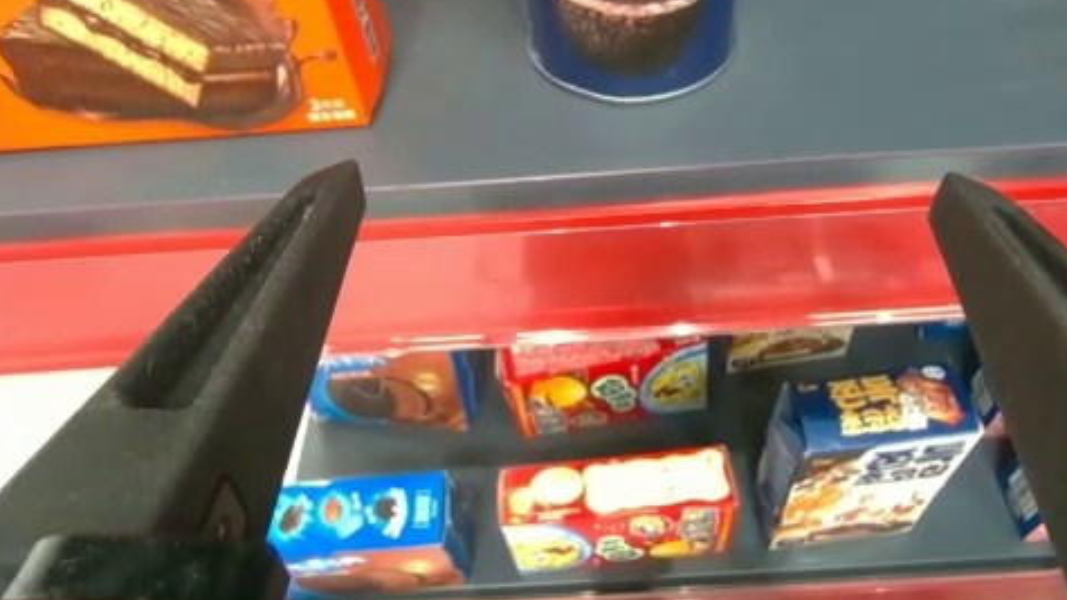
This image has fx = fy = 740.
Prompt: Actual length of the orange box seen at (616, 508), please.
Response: 5.9 inches

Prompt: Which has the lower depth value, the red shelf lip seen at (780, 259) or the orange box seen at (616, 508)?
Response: the red shelf lip

